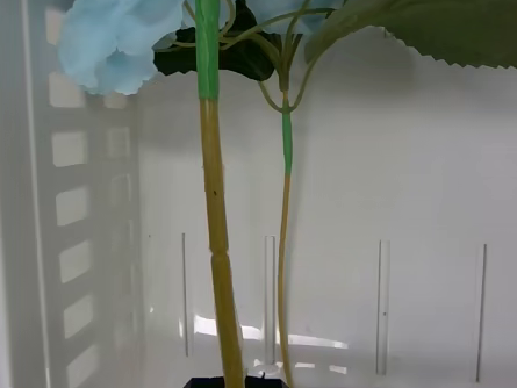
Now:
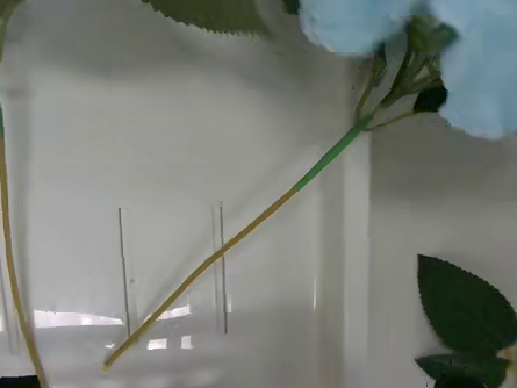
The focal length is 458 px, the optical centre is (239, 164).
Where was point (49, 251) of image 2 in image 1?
[310, 275]
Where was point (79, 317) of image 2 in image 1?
[331, 341]
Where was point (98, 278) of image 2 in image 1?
[352, 306]
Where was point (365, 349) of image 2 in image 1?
out of view
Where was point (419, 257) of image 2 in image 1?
out of view
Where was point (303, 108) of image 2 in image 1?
out of view
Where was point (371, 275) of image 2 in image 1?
out of view
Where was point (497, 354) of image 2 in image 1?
out of view
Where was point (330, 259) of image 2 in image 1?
out of view
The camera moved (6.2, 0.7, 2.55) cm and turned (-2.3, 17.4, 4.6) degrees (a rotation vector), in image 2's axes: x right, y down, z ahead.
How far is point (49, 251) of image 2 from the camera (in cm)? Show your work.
Same point in image 1: (310, 275)
Lens distortion: small
Corrected for the turn = (310, 275) rotated by (2.3, -17.4, -4.6) degrees = (178, 255)
Parallax in x = 178 − 49 = 129 px
Pixels from centre = 178 − 239 = -61 px
Depth = (focal length × move right − pixels from centre × move ahead) ÷ parallax = (458 × 6.2 − (-61) × 2.55) ÷ 129 = (2839.6 − (-155.55)) ÷ 129 = 2995.15 ÷ 129 = 23.2 cm
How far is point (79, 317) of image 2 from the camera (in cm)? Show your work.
Same point in image 1: (331, 341)
Lens distortion: small
Corrected for the turn = (331, 341) rotated by (2.3, -17.4, -4.6) degrees = (203, 315)
Parallax in x = 203 − 79 = 124 px
Pixels from centre = 203 − 239 = -36 px
Depth = (focal length × move right − pixels from centre × move ahead) ÷ parallax = (458 × 6.2 − (-36) × 2.55) ÷ 124 = (2839.6 − (-91.8)) ÷ 124 = 2931.4 ÷ 124 = 23.6 cm
